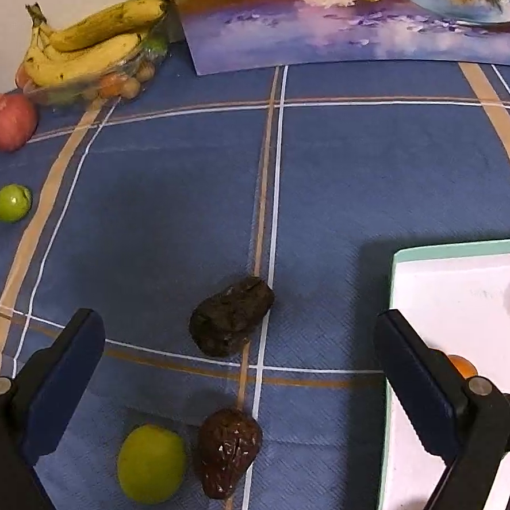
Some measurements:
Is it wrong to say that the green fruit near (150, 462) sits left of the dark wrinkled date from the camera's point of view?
No

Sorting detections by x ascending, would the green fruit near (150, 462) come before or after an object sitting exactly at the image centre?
Before

